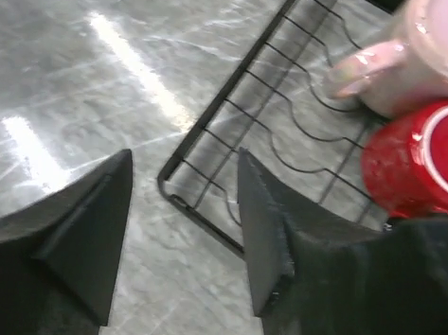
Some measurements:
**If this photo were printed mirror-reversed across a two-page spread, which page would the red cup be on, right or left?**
Left

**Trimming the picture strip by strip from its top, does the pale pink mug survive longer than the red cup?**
No

